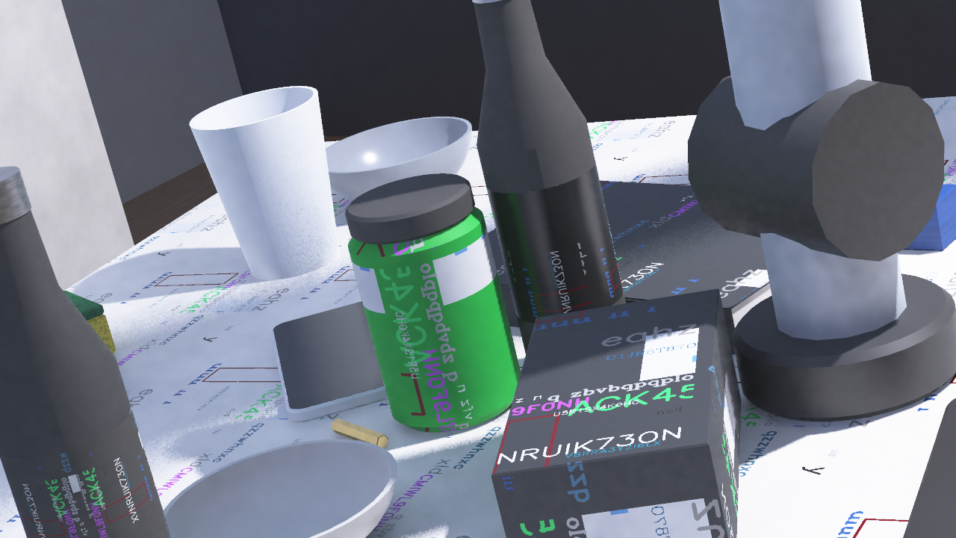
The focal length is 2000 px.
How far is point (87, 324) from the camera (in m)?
0.865
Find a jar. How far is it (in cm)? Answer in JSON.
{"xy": [433, 302], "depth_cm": 104.0}
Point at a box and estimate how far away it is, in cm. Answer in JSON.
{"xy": [624, 425], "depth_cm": 87.3}
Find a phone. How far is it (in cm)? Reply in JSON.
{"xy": [327, 363], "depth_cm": 118.3}
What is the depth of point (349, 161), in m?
1.527
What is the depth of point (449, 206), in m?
1.034
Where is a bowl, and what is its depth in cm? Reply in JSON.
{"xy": [396, 151], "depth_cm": 154.0}
